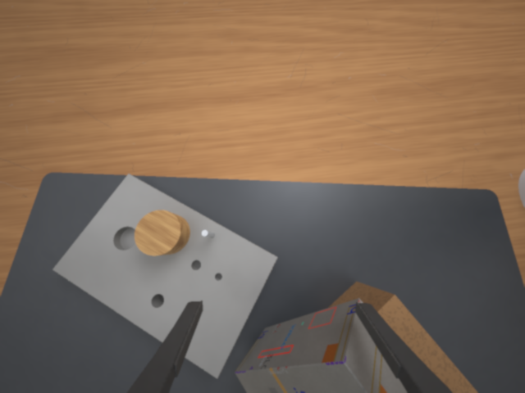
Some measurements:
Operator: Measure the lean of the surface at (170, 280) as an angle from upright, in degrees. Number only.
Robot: 90
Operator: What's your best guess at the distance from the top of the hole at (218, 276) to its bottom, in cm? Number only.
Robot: 0.7
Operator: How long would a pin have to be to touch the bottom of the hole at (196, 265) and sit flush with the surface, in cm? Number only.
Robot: 0.9
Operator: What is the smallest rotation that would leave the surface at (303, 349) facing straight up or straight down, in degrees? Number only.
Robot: 90
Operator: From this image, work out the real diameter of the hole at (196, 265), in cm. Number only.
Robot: 0.8
